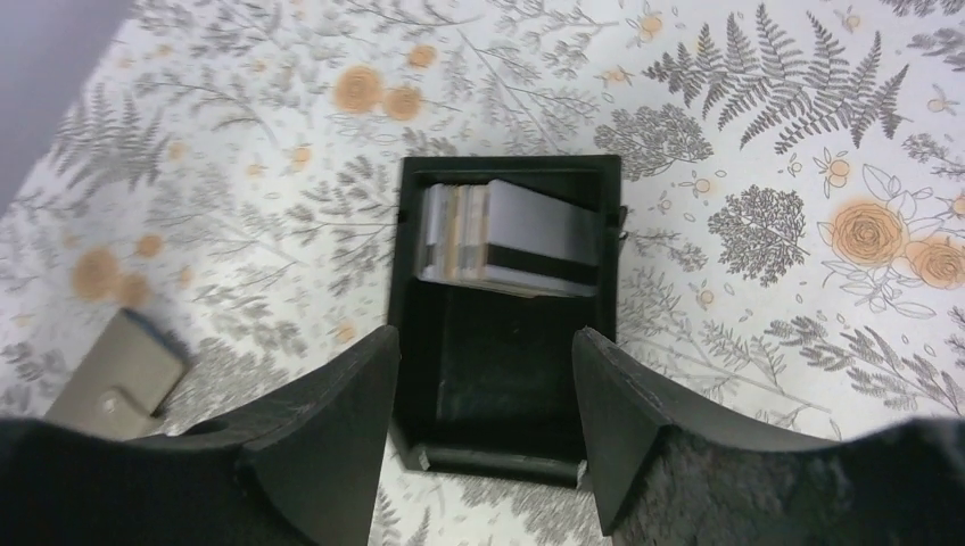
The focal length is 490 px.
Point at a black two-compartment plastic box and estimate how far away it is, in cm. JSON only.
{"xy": [484, 414], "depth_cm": 32.2}
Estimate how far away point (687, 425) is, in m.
0.07
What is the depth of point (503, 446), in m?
0.28
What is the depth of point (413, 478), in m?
0.33
